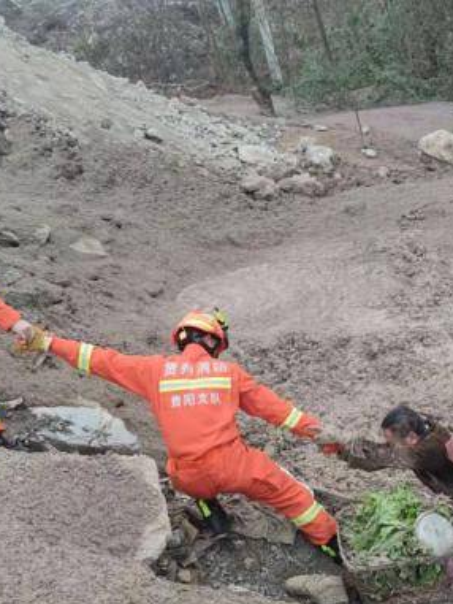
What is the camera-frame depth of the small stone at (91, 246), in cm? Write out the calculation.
Edges: (70, 245), (107, 253)
Actual size across the view ≈ 39.6 cm
Size in the image = √((107 − 70)² + (253 − 245)²) = 38 px
Focal length ≈ 750 px
Depth = focal length × actual size / size in the image = 750 × 39.6 / 38 = 781.6 cm
